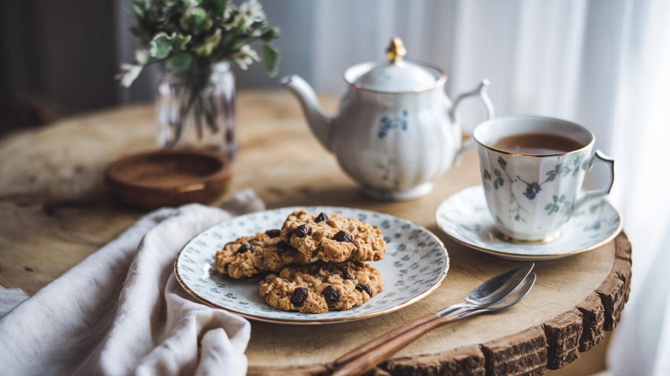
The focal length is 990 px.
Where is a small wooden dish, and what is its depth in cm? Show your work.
Location: (170, 177)
Endpoints: (106, 181), (231, 174)
Span in pixels = sqrt((231 - 106)**2 + (181 - 174)**2) = 125 px
Actual span ~ 11.9 cm
Distance = focal length * actual span / span in pixels = 990 * 11.9 / 125 = 94.2 cm
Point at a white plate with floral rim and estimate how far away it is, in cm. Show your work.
Location: (242, 297)
Endpoints: (174, 271), (448, 265)
Span in pixels = sqrt((448 - 174)**2 + (271 - 265)**2) = 274 px
Actual span ~ 20.7 cm
Distance = focal length * actual span / span in pixels = 990 * 20.7 / 274 = 74.8 cm
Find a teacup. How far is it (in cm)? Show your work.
Location: (535, 175)
Endpoints: (531, 242), (539, 117)
Span in pixels = sqrt((539 - 531)**2 + (242 - 117)**2) = 125 px
Actual span ~ 9.9 cm
Distance = focal length * actual span / span in pixels = 990 * 9.9 / 125 = 78.4 cm
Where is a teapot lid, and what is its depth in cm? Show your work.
Location: (394, 73)
Endpoints: (344, 73), (445, 76)
Span in pixels = sqrt((445 - 344)**2 + (76 - 73)**2) = 101 px
Actual span ~ 8.9 cm
Distance = focal length * actual span / span in pixels = 990 * 8.9 / 101 = 87.2 cm
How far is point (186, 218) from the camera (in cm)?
83.0
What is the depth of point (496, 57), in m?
1.15
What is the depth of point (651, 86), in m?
0.95
